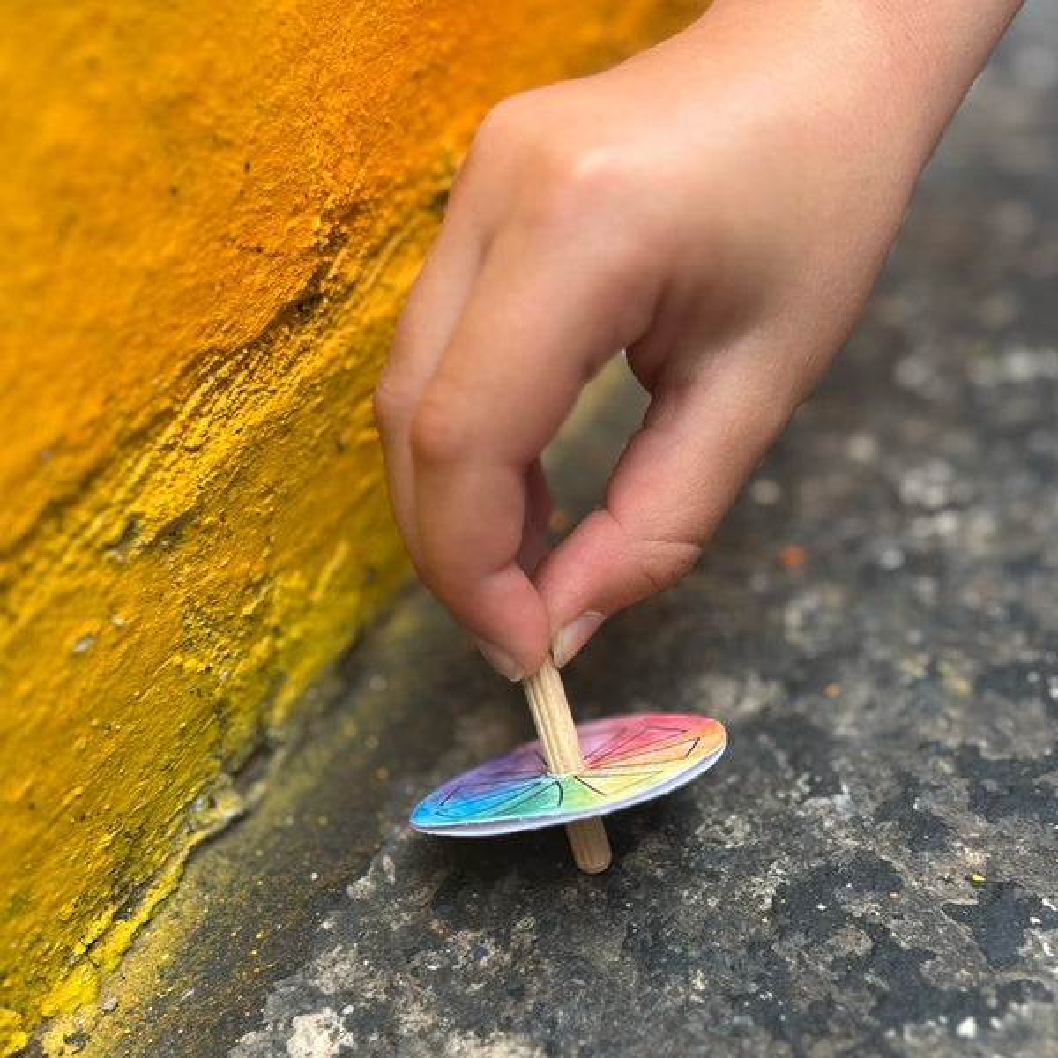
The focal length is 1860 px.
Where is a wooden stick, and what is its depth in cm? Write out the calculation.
Pixel: (565, 760)
Opposite edges: (540, 667), (596, 873)
Span in pixels = sqrt((596 - 540)^2 + (873 - 667)^2) = 213 px
True span: about 3.6 cm
Depth = focal length * true span / span in pixels = 1860 * 3.6 / 213 = 31.4 cm
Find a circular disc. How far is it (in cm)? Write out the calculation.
Pixel: (584, 792)
Opposite edges: (411, 824), (725, 736)
Span in pixels = sqrt((725 - 411)^2 + (824 - 736)^2) = 326 px
True span: about 5.4 cm
Depth = focal length * true span / span in pixels = 1860 * 5.4 / 326 = 30.8 cm
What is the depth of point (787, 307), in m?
0.306
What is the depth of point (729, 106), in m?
0.294
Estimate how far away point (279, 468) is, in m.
0.333
